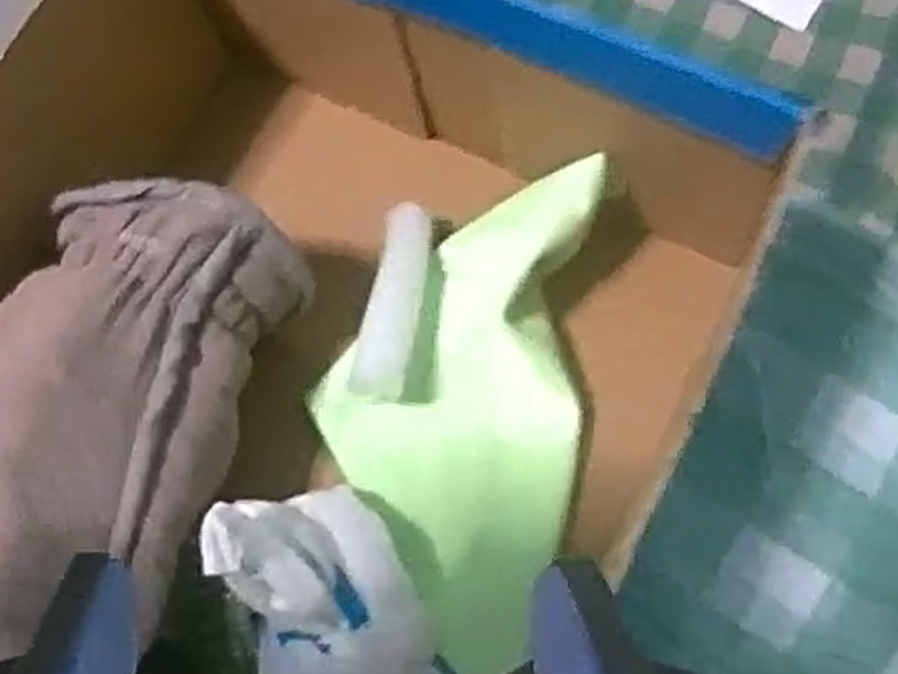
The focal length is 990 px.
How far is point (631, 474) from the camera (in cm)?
31.1
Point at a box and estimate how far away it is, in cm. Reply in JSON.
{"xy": [172, 31], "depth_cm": 35.1}
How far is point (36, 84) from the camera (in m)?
0.303
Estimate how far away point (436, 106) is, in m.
0.338
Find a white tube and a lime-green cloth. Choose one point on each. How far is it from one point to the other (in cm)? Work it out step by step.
White tube: pixel (385, 342), depth ≈ 32.9 cm
Lime-green cloth: pixel (465, 464), depth ≈ 31.6 cm
Offset in the image plane ≈ 4.7 cm
Depth offset = 32.9 − 31.6 = 1.3 cm
Total distance = √(offset in the image plane² + depth offset²) = √(4.7² + 1.3²) = 4.9 cm
